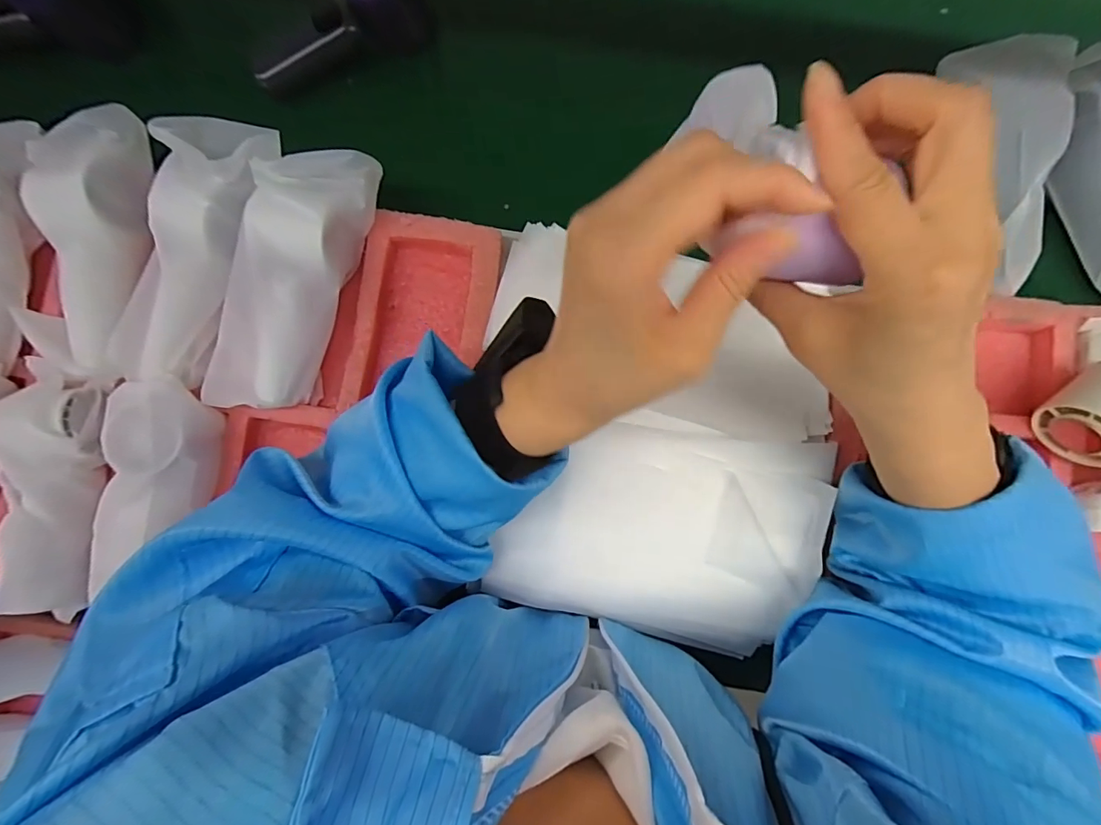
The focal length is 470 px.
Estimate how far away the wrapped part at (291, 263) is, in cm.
33.1
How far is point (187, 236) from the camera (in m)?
0.30
